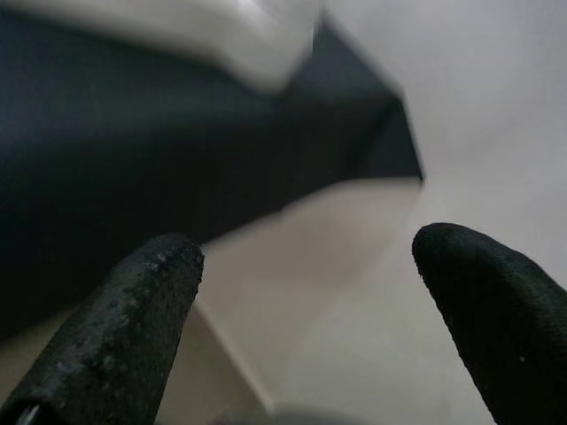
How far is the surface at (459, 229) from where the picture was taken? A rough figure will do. The surface at (459, 229) sits about 9 cm away.
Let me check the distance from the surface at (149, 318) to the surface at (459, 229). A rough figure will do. Looks like 7 cm.
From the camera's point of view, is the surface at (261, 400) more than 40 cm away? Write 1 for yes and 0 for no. 1
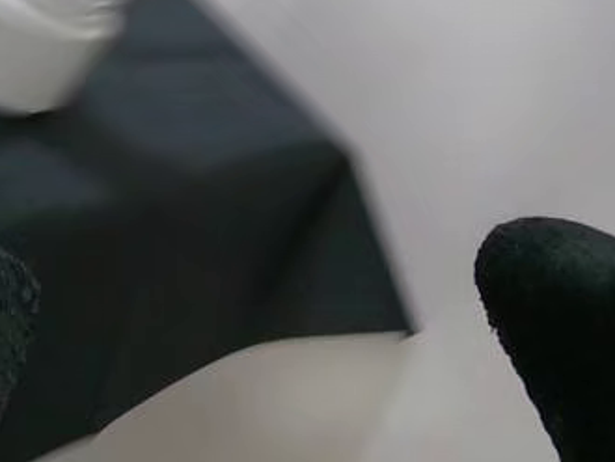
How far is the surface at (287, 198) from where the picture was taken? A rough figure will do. The surface at (287, 198) sits about 41 cm away.
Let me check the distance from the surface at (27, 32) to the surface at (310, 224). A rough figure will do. Looks like 22 cm.
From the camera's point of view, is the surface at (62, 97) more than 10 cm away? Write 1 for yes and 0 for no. 1
